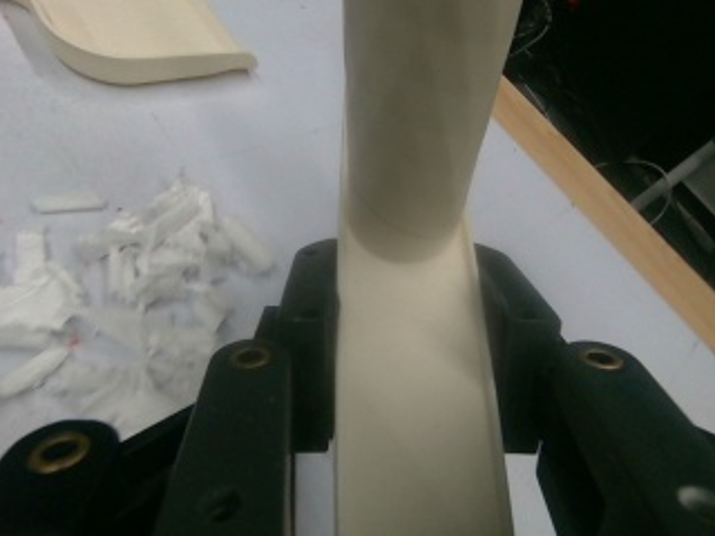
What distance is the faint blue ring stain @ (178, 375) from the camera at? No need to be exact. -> This photo doesn't show any faint blue ring stain.
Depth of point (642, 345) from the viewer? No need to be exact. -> 29 cm
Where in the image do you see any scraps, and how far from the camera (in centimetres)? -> (112, 293), 19 cm
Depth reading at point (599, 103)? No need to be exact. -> 158 cm
